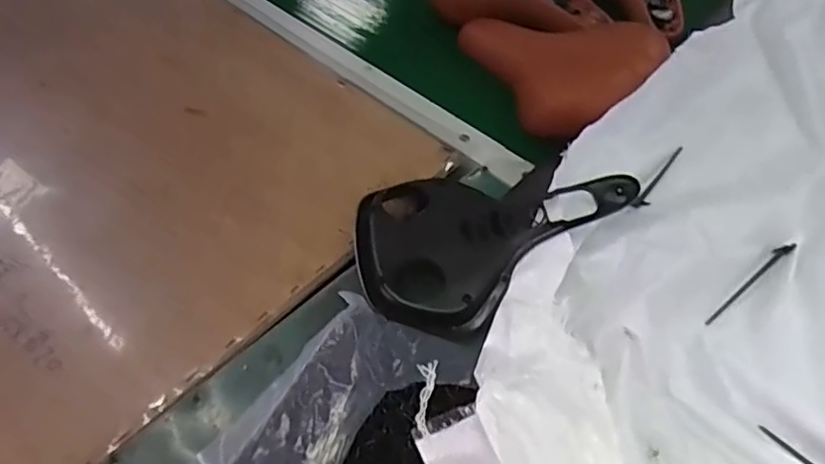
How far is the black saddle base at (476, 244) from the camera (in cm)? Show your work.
Edges: (361, 201), (638, 195)
True size ≈ 25.5 cm
Apparent size = sqrt((638 - 361)^2 + (201 - 195)^2) = 277 px
Focal length ≈ 590 px
Depth = focal length * true size / apparent size = 590 * 25.5 / 277 = 54.3 cm
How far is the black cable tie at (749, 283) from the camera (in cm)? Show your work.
Edges: (704, 323), (794, 243)
True size ≈ 10.2 cm
Apparent size = sqrt((794 - 704)^2 + (323 - 243)^2) = 120 px
Depth = focal length * true size / apparent size = 590 * 10.2 / 120 = 50.1 cm
